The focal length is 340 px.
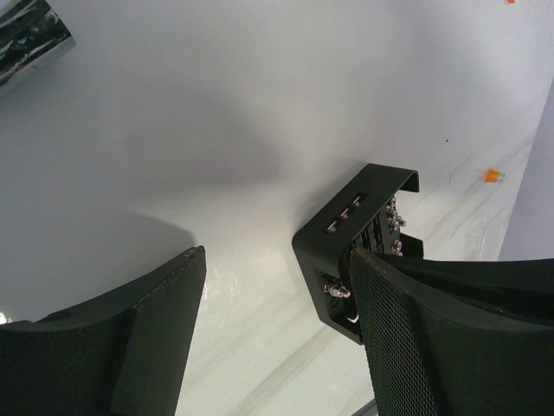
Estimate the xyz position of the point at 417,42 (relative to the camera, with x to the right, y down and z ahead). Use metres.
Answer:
(0.098, -0.117, 0.236)

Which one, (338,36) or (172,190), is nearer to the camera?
(172,190)

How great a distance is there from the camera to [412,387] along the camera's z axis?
0.08 meters

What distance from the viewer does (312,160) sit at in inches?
7.48

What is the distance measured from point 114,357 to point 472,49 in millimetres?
358

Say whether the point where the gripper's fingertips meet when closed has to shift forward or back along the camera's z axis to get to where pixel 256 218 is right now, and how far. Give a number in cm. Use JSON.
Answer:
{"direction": "forward", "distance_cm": 2.2}

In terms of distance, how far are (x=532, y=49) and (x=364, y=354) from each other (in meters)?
0.44

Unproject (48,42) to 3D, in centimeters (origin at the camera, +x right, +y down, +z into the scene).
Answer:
(-5.6, -4.1, 8.2)

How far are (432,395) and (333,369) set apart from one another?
217mm

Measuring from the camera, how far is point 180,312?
0.383 ft

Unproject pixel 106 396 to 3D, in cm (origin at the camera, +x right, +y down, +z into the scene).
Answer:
(-3.5, 3.9, 7.0)

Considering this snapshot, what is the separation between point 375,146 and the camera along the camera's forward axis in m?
0.23

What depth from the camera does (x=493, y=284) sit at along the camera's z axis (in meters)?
0.14

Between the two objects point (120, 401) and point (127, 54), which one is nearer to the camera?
point (120, 401)

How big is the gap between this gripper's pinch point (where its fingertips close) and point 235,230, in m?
0.02

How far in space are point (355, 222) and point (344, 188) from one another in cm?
3.4

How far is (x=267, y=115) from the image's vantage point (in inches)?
6.30

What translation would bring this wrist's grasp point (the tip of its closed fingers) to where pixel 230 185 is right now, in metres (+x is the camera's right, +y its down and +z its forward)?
(-0.015, -0.029, 0.006)

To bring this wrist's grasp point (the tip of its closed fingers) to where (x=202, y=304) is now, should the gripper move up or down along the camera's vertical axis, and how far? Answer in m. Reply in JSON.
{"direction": "down", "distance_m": 0.027}

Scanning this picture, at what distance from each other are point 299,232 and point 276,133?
58 millimetres

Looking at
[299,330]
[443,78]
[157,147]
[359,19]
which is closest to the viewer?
[157,147]

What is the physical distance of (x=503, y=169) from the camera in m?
0.47

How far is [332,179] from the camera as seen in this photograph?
0.21 m

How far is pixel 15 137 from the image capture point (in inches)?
3.87

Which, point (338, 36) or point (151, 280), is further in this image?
point (338, 36)

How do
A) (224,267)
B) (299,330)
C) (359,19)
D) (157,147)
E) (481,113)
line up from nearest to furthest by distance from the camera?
(157,147)
(224,267)
(359,19)
(299,330)
(481,113)

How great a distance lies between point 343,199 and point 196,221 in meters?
0.09
